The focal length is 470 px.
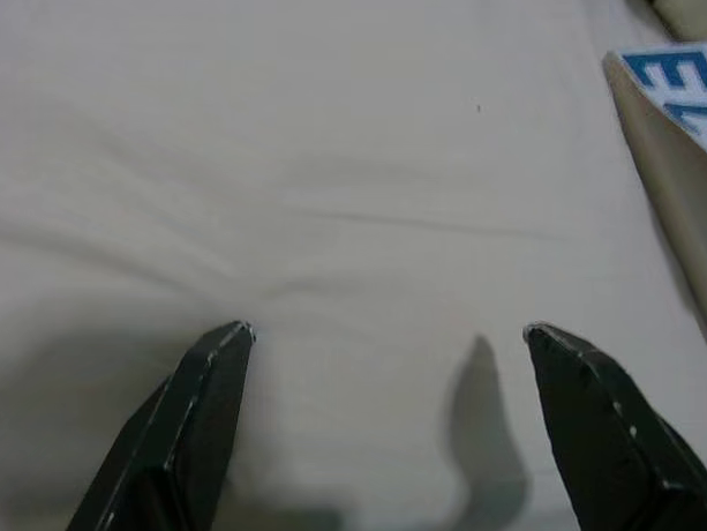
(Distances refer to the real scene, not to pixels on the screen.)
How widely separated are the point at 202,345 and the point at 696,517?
3.22 inches

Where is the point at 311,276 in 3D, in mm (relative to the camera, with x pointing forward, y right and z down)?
(123, -11, 3)

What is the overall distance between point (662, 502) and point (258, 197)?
0.103m

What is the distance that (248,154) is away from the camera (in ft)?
0.417

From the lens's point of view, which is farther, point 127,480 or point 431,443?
point 431,443

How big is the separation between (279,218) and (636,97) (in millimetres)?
205

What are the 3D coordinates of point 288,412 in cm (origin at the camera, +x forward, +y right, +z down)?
(11.0, -1.5, 3.4)

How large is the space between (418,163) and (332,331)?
6.7 cm

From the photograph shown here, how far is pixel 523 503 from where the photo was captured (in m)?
0.123

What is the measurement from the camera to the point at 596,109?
0.753ft

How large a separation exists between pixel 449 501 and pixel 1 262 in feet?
0.376

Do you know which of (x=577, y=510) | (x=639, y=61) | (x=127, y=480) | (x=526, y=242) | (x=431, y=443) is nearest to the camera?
(x=127, y=480)

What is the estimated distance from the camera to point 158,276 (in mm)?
106

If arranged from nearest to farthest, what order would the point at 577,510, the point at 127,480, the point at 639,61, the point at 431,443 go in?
the point at 127,480, the point at 577,510, the point at 431,443, the point at 639,61

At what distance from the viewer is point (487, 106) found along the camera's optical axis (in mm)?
187

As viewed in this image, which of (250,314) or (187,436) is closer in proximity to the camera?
(187,436)

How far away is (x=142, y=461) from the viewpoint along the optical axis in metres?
0.066

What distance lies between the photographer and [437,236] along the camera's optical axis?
5.77 inches

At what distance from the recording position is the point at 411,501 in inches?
4.49

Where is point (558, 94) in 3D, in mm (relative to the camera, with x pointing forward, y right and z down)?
(220, 97, -81)

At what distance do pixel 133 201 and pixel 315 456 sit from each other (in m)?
0.073

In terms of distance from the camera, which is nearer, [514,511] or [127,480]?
[127,480]

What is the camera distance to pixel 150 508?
67mm
